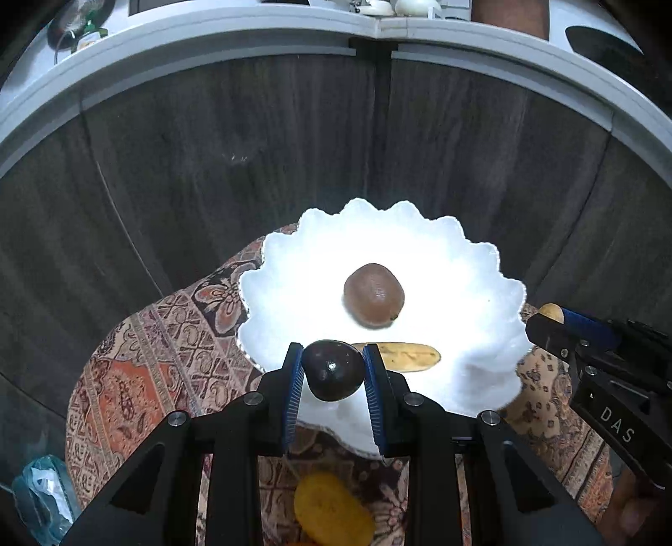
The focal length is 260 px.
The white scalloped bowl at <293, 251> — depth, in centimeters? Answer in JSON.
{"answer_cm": 28.2}

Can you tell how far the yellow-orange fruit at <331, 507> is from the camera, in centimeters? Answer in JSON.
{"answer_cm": 13.2}

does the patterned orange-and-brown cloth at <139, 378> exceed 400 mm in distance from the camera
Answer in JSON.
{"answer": false}

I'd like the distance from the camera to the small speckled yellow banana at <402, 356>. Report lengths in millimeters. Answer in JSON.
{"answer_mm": 212}

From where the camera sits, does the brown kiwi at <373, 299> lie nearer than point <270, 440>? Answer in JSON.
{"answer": false}

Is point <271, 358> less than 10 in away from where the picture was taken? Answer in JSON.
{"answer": true}

